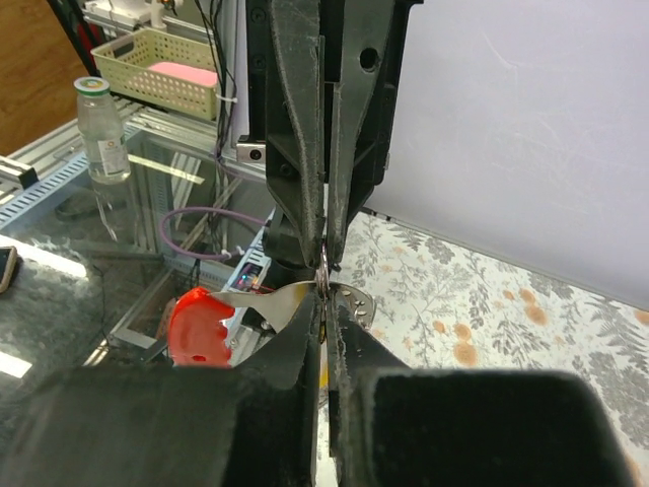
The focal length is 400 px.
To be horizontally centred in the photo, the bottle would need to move right.
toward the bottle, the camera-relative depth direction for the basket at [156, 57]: closer
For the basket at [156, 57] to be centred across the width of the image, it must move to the right.
